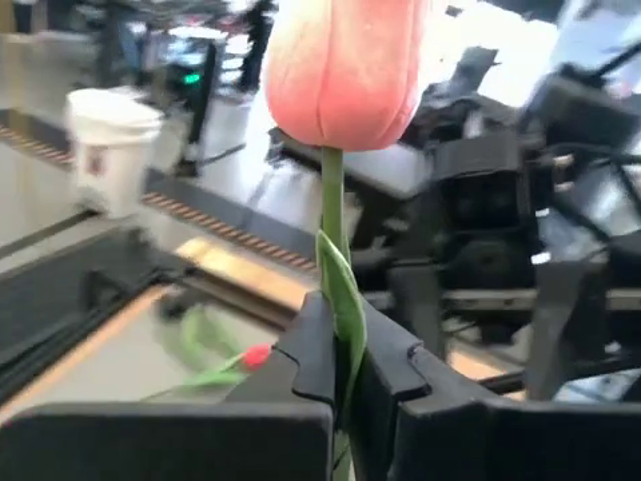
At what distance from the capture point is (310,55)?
0.09m

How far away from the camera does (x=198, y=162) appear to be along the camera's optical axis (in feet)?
10.86

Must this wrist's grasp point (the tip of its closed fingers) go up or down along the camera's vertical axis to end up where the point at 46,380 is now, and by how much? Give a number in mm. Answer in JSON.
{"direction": "down", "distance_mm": 143}

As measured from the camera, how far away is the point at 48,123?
3.20 m

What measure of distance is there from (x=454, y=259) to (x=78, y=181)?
2.56 meters

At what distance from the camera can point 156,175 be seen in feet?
10.01

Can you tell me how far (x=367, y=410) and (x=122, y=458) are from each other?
0.162ft

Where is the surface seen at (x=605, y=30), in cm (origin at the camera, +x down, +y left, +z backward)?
(-198.8, -268.7, -424.5)

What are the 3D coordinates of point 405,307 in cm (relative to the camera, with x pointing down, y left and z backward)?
(3.7, -4.6, -24.2)

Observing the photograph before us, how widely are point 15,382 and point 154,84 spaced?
4400 millimetres

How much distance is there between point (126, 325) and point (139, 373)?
0.307 feet

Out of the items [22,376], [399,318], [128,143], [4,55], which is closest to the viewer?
[399,318]

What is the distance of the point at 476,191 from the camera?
9.42 inches

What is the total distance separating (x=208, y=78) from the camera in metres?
3.07

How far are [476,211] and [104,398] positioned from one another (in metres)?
0.46

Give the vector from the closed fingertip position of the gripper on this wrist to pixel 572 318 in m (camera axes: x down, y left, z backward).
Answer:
(0.017, -0.116, -0.102)

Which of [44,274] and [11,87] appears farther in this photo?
[11,87]

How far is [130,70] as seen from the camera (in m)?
4.14

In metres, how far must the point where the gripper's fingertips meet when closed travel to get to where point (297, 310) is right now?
0.65

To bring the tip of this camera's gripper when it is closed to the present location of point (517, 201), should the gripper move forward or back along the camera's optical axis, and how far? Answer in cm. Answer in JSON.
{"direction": "forward", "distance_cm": 12.8}

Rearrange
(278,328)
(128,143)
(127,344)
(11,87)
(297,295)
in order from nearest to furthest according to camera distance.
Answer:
(127,344), (278,328), (297,295), (128,143), (11,87)

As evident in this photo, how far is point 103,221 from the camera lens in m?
2.33

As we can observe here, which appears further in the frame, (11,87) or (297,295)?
(11,87)

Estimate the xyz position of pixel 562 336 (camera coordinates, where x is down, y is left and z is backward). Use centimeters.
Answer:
(4.4, -11.1, -20.4)

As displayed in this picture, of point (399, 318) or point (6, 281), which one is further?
point (6, 281)

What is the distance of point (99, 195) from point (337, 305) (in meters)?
2.57

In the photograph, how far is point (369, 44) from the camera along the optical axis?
0.280 feet
